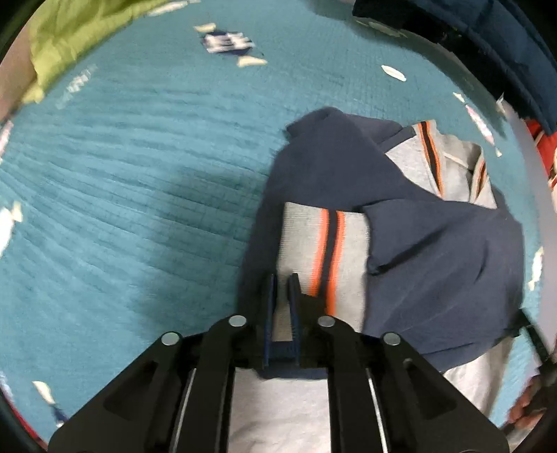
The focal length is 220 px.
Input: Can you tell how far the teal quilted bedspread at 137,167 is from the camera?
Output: 14.9 centimetres.
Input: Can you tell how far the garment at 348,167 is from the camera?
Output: 14.8 centimetres.
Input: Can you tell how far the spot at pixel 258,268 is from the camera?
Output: 12.5 centimetres.
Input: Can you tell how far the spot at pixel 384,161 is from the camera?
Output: 14.9 centimetres.
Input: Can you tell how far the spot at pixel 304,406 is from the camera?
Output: 11.0 centimetres.
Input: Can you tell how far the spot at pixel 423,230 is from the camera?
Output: 14.3 centimetres.
